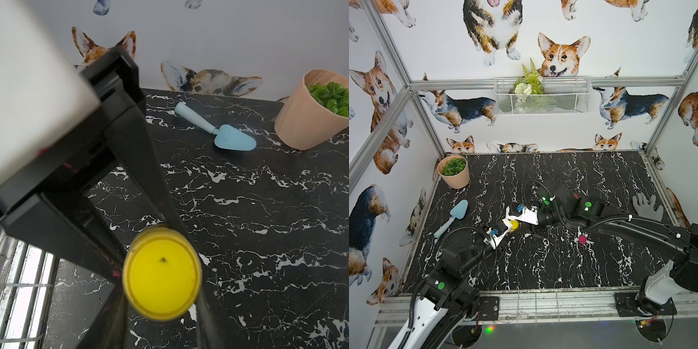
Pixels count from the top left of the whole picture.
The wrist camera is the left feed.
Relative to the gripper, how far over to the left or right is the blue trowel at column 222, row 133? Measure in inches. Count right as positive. 5.4
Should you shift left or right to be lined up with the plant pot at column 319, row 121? right
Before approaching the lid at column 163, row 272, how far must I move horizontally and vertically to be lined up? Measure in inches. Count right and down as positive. 0.0, -0.8
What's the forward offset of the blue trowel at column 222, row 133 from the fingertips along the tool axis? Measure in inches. 15.0
